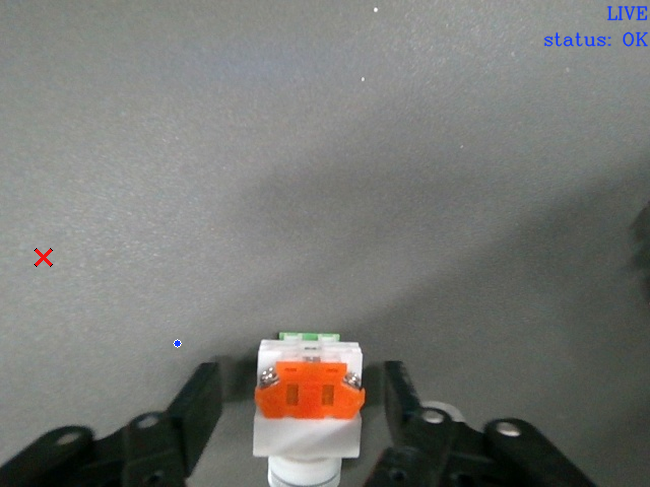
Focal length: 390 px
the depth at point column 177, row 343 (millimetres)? 156 mm
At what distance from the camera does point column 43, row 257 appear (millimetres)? 148 mm
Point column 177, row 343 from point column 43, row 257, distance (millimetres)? 60 mm
